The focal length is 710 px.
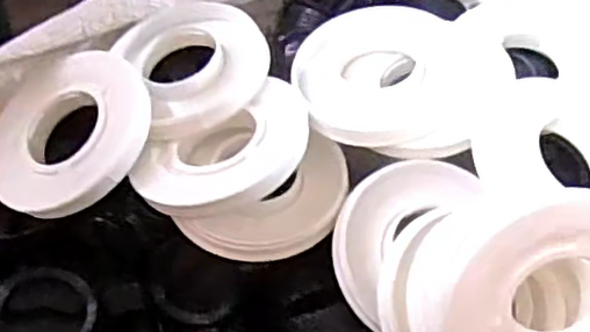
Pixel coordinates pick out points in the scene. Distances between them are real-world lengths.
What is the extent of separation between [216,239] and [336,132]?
112mm

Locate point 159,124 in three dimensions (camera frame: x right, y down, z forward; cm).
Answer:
(-9.7, -2.9, 50.8)

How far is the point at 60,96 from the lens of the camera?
1.717 feet

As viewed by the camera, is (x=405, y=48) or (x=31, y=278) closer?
(x=31, y=278)

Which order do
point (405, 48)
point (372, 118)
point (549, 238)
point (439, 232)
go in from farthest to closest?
1. point (405, 48)
2. point (372, 118)
3. point (439, 232)
4. point (549, 238)

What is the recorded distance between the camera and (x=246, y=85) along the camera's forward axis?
0.525 m

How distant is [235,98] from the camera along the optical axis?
52.0 centimetres

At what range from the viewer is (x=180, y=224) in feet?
1.592

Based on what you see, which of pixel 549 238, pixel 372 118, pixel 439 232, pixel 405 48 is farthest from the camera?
pixel 405 48

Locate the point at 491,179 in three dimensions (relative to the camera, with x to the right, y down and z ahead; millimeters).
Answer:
(126, 9, 454)

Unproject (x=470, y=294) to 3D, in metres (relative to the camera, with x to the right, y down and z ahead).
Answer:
(0.096, 0.070, 0.389)

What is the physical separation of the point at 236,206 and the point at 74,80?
15.5 centimetres

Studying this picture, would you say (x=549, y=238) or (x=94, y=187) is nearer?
(x=549, y=238)

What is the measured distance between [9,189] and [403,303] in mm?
282

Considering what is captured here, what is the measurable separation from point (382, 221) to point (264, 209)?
3.21 inches

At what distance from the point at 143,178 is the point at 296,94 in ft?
0.407

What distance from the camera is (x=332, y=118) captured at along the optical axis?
0.505 meters

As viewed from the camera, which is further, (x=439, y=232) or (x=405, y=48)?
(x=405, y=48)

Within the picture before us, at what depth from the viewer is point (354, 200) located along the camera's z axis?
48.9cm

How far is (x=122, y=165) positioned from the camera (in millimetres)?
489

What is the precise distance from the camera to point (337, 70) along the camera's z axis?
0.541m

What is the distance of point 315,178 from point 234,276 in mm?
92

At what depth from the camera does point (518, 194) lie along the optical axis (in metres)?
0.447
